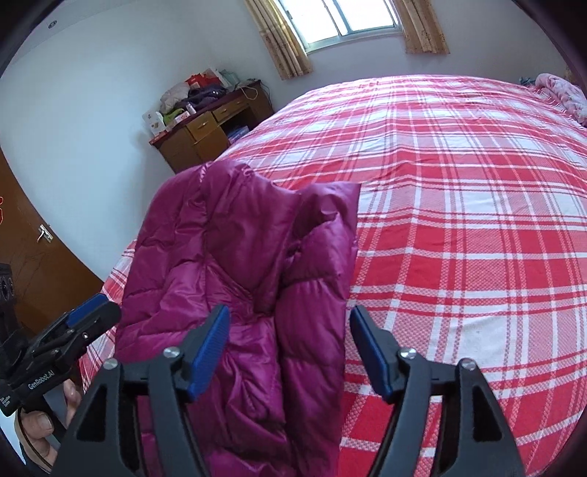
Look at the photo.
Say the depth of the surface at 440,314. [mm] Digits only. 150
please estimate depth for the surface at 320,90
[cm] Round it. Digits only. 94
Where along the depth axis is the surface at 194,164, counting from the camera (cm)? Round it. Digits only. 161
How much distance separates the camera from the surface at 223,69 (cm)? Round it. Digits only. 179
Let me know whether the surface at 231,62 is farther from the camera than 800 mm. Yes.
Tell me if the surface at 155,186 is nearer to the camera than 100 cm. No.
